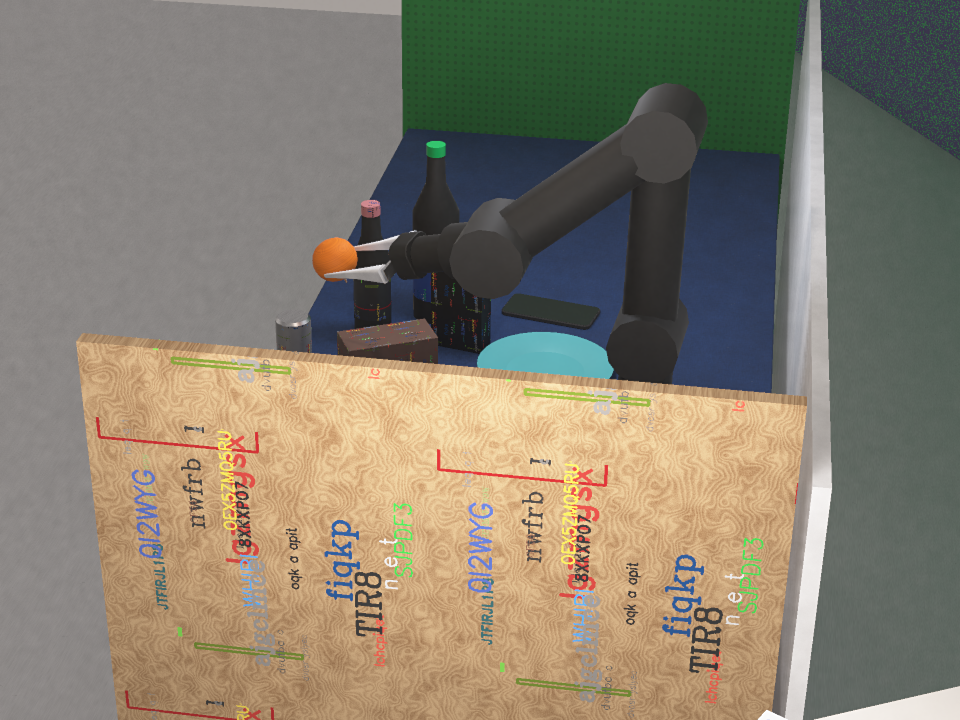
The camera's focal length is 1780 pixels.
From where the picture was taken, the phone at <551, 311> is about 2.95 metres away.
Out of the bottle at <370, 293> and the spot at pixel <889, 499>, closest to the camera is the bottle at <370, 293>.
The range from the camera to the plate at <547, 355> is 2.83 metres.
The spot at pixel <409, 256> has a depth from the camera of 2.45 metres.
